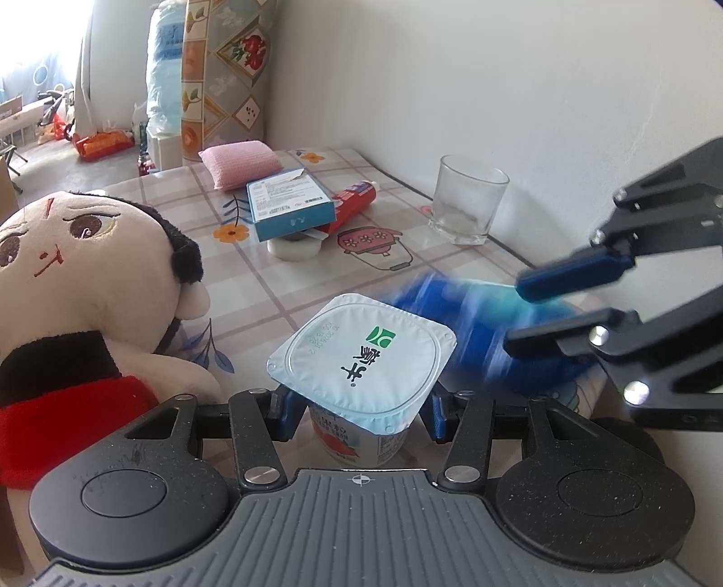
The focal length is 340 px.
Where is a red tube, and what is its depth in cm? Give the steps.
Location: (357, 201)
Endpoints: (336, 193), (354, 217)
Apparent size = √((354 - 336)² + (217 - 193)²) = 30 px
True size ≈ 3.0 cm
Distance from the camera = focal length × true size / apparent size = 340 × 3.0 / 30 = 34.0 cm
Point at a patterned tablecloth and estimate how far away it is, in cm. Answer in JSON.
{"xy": [280, 289], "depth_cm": 25.1}
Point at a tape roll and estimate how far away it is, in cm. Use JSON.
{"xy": [294, 246], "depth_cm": 27.6}
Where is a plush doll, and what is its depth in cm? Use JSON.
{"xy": [82, 280], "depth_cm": 10.1}
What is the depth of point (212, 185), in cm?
36.3
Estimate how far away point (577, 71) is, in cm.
23.3
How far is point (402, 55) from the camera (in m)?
0.387
